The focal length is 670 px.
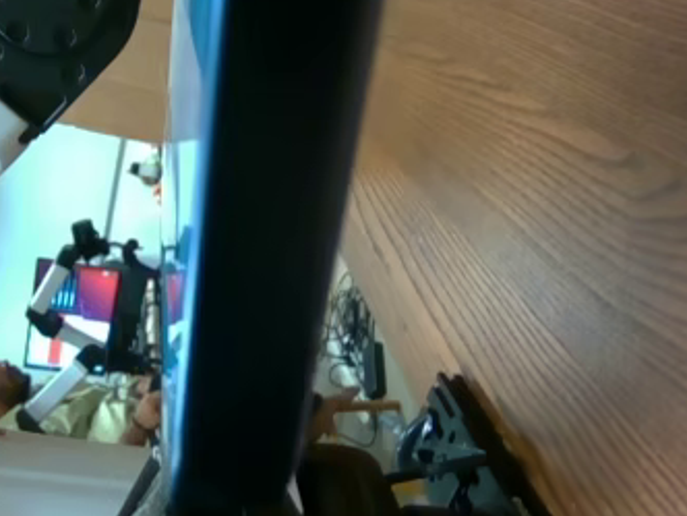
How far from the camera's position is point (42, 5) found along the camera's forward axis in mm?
188

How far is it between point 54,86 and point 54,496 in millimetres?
188

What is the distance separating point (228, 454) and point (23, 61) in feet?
0.572

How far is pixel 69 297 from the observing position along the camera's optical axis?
2328mm

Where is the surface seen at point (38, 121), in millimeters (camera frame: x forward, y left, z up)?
(208, 100, 45)

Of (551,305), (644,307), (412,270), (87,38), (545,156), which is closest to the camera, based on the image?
(87,38)

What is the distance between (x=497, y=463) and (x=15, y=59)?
37.3 centimetres

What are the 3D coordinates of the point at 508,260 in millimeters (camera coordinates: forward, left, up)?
(501, -113, -1)

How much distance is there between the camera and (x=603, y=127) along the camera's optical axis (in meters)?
0.435

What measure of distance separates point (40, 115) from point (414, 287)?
44.9 centimetres

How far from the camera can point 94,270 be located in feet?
7.634

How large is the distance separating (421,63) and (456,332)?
0.292 m

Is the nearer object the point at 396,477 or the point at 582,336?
the point at 582,336

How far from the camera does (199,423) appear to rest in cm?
6.7

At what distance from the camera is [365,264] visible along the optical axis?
28.55 inches

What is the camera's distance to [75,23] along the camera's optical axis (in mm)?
192

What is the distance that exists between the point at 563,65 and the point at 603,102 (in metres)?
0.056

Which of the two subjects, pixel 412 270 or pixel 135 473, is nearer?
pixel 135 473

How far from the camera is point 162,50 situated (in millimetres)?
723

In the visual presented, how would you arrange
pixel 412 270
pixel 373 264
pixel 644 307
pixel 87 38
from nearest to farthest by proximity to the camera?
pixel 87 38, pixel 644 307, pixel 412 270, pixel 373 264

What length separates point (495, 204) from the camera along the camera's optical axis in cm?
52.7

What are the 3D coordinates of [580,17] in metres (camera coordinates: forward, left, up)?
(0.474, -0.155, 0.161)
